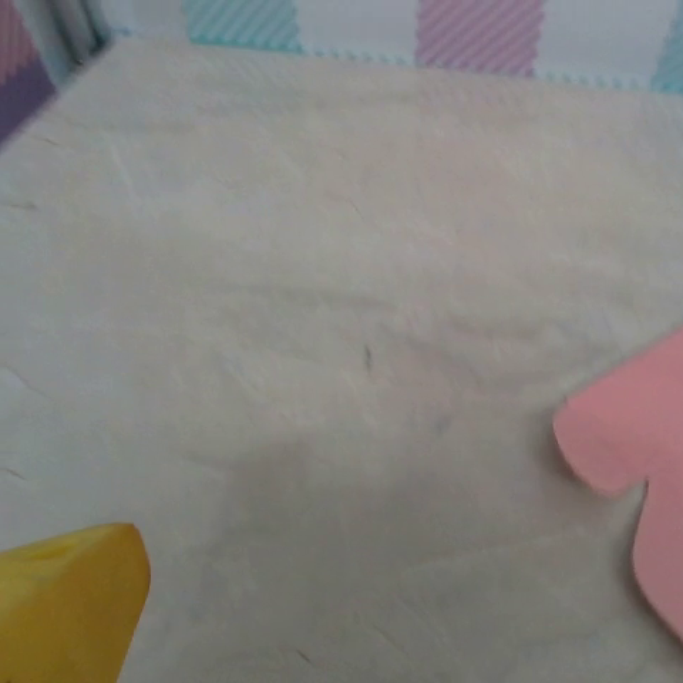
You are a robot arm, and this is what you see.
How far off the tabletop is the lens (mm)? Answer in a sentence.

The camera is at 182 millimeters.

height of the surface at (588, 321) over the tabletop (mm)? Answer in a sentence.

Its height is 0 millimeters.

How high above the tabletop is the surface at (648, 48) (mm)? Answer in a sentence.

Its height is 18 millimeters.

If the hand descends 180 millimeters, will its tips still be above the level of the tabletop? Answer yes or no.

no

